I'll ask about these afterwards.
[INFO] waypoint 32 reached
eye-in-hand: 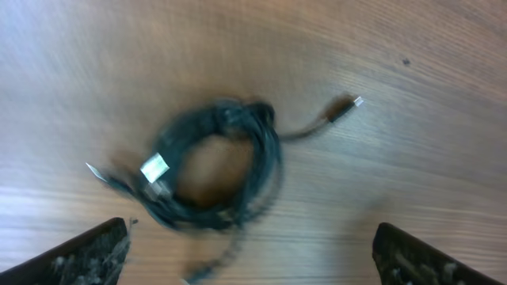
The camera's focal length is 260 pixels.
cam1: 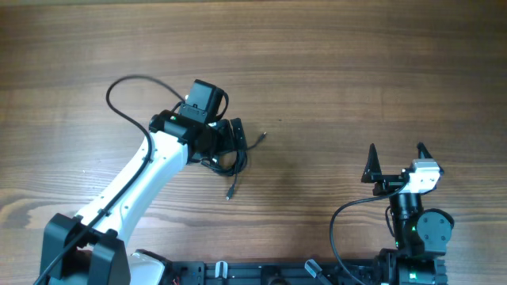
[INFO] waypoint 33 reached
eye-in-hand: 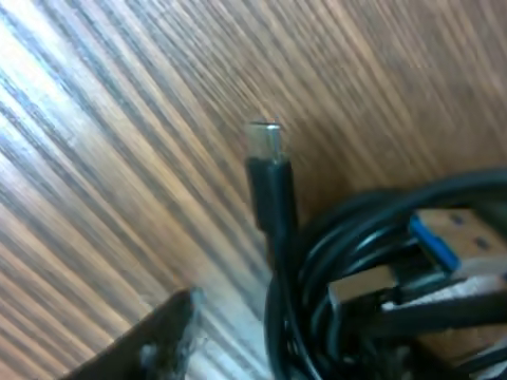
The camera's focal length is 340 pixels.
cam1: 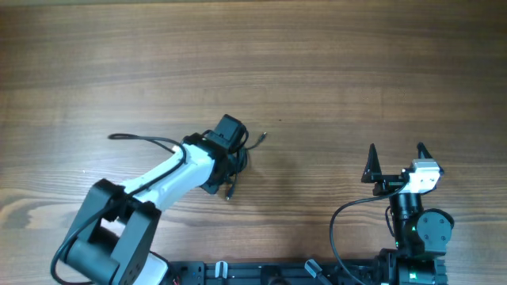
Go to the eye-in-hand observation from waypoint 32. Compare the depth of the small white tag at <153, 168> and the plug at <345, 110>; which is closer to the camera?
The small white tag.
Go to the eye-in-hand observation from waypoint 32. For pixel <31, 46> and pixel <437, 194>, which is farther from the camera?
Pixel <437, 194>.
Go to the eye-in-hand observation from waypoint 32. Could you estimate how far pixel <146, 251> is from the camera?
18.8 cm.
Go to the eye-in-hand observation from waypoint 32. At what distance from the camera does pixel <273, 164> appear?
19.7 cm.
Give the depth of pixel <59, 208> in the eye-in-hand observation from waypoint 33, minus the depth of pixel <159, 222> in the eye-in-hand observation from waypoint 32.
-9.4 cm.
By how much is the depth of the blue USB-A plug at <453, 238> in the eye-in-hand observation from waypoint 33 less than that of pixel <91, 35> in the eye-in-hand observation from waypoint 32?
7.9 cm.
